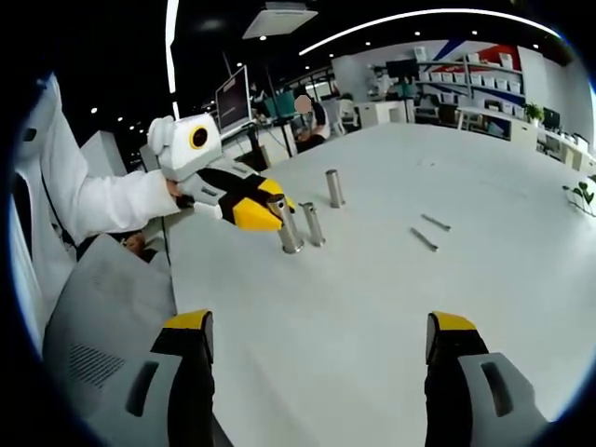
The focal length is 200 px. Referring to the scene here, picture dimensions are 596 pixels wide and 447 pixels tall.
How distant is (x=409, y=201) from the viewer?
304 mm

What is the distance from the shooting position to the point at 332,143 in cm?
74.8

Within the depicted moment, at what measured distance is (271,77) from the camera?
1485 millimetres

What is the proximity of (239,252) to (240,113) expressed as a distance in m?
0.650

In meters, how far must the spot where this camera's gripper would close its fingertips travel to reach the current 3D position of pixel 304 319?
0.069

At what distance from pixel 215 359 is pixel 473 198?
1.479 feet

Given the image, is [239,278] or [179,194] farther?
[239,278]

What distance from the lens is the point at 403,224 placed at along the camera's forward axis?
0.263m

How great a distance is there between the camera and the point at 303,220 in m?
0.337

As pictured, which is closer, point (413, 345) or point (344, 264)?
point (413, 345)

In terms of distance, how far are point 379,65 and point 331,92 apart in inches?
65.40

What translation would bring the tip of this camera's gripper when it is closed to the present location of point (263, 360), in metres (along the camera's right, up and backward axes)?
(-0.049, -0.066, -0.030)

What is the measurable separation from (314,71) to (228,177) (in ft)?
19.811

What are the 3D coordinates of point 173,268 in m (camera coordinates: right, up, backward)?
(-0.269, -0.080, -0.317)

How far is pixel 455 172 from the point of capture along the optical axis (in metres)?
0.348

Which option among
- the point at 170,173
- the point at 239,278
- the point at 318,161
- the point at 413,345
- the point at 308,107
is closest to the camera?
the point at 413,345

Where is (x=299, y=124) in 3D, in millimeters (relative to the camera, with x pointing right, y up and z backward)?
(-144, 1392, -2391)

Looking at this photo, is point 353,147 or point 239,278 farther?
point 353,147

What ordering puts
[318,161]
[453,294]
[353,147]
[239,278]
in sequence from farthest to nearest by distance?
[353,147]
[318,161]
[239,278]
[453,294]

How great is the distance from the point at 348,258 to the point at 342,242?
3.2cm

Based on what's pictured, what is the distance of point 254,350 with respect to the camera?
16.6 cm

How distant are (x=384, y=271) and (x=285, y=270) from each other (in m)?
0.123

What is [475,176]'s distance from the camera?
31.7 cm

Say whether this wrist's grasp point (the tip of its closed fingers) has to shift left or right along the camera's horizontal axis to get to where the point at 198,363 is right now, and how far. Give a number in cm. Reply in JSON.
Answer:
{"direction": "left", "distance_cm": 4.3}

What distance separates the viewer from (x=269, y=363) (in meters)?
0.152

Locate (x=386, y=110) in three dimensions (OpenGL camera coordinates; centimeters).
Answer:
(135.8, 211.3, -290.5)

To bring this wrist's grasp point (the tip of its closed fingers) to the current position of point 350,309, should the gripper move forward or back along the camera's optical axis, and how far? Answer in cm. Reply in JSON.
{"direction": "forward", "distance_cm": 5.7}
